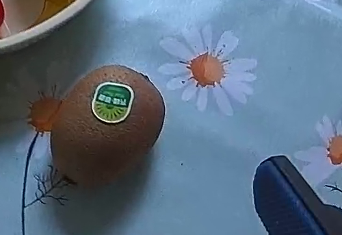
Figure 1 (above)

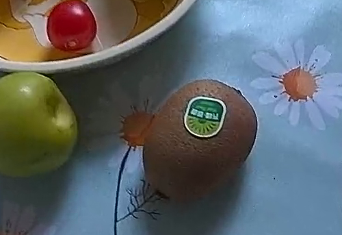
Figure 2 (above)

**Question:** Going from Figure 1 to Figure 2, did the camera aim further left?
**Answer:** yes

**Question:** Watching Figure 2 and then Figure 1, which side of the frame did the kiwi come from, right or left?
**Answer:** right

